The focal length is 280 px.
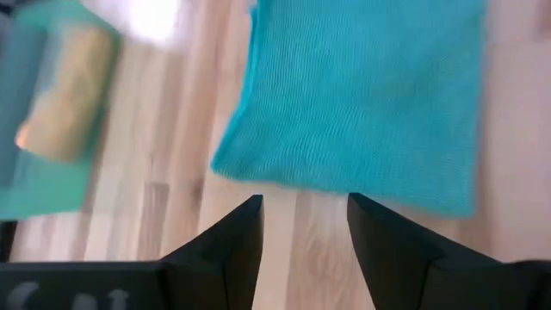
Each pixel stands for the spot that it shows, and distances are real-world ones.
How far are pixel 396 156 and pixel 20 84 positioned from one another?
1.698 feet

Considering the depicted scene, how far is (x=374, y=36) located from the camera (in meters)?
0.167

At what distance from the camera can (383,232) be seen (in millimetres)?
76

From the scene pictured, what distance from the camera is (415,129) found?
14.8 centimetres

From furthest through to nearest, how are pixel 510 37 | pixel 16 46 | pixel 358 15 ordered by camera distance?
pixel 16 46, pixel 358 15, pixel 510 37

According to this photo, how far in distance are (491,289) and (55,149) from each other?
0.387 metres

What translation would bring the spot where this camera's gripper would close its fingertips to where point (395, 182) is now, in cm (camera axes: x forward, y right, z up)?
(3.8, 5.2, 0.6)

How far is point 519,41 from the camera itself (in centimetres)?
13.1

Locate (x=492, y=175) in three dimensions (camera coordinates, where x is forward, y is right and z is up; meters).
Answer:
(0.128, 0.100, -0.008)

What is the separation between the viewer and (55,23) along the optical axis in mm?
381

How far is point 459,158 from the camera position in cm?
13.6

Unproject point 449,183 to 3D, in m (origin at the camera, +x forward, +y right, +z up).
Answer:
(0.135, 0.084, -0.013)

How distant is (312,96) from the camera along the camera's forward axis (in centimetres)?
18.1

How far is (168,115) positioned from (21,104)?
30.7 cm

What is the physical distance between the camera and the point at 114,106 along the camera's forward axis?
32.6 centimetres

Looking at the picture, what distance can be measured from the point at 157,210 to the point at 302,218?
0.147m

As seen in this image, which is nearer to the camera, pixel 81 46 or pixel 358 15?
pixel 358 15

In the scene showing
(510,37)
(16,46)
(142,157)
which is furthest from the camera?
(16,46)

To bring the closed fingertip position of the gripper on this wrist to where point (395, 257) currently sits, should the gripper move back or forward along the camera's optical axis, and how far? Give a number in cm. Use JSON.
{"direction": "back", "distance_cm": 4.0}

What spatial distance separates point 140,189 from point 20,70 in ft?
1.034

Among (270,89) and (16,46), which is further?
(16,46)

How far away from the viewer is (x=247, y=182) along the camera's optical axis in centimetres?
20.3

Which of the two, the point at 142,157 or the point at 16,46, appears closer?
the point at 142,157

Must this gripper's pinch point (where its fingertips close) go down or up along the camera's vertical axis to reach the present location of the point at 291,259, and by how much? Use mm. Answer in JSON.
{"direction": "down", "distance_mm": 45}

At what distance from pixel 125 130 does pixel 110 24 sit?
6.85 inches

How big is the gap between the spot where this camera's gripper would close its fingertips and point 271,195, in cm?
8.2

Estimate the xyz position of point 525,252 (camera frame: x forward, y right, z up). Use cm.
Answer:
(11.8, 10.6, -4.0)
